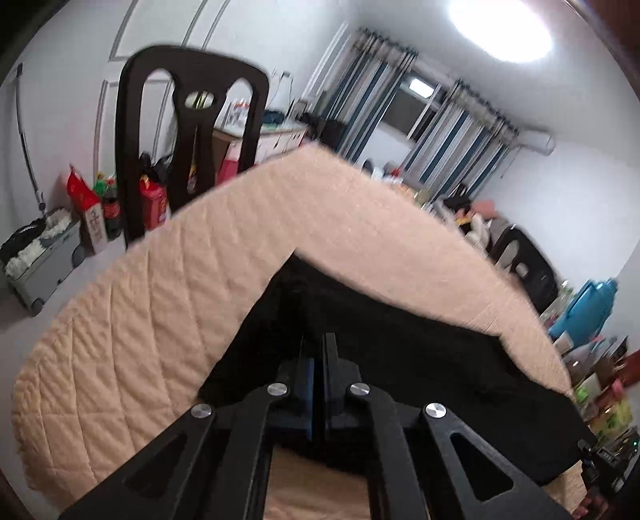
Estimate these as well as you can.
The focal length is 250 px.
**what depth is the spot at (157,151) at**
1181 millimetres

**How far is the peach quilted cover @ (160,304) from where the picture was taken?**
140 millimetres

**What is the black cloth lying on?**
The black cloth is on a peach quilted cover.

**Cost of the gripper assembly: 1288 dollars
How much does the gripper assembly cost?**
1288 dollars

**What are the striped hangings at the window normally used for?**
They are used to block light and give privacy.

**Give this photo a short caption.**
Robot gripper over black fabric

